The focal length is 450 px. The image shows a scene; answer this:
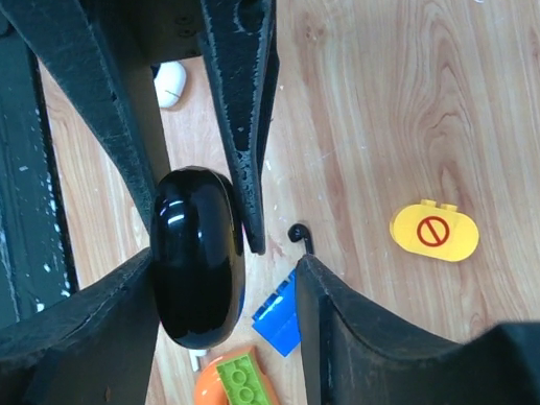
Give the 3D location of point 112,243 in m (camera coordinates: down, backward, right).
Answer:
(0.041, -0.433, -0.156)

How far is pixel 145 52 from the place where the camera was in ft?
0.539

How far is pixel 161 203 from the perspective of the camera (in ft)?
0.407

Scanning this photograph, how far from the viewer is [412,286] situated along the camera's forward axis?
1.275ft

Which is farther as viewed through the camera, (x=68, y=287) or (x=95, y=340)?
(x=68, y=287)

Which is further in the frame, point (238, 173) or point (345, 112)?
point (345, 112)

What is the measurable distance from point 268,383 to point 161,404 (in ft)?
0.371

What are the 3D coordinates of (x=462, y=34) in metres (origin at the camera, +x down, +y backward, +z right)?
(-0.139, -0.379, 0.158)

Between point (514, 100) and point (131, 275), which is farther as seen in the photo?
point (514, 100)

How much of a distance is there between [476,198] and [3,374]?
386mm

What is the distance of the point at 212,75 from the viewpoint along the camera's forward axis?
120 mm

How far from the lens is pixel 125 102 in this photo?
12.2 cm

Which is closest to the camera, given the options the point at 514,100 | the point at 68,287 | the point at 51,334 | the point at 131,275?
the point at 51,334

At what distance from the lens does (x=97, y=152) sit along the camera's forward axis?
1.423 ft

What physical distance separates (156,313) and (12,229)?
15.55 inches

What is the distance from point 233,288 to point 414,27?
0.335m

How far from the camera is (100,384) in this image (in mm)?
82

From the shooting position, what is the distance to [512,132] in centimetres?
37.4

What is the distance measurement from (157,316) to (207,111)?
309 millimetres

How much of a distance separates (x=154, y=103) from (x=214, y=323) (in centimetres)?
8.1

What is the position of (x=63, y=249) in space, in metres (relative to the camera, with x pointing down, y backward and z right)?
(0.048, -0.442, -0.210)

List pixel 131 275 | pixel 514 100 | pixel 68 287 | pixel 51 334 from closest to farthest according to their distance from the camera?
pixel 51 334
pixel 131 275
pixel 514 100
pixel 68 287

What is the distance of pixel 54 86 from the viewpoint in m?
0.441
